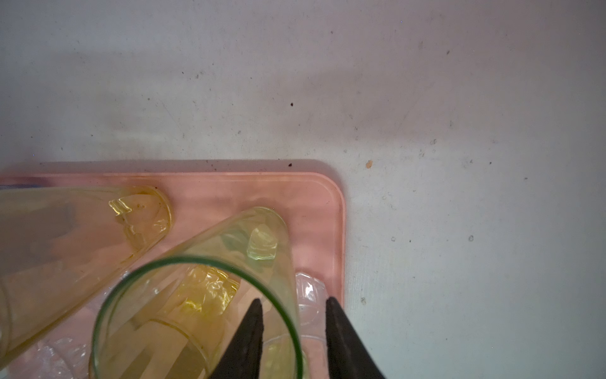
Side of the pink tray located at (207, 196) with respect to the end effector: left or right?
left

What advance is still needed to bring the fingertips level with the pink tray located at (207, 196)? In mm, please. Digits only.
130

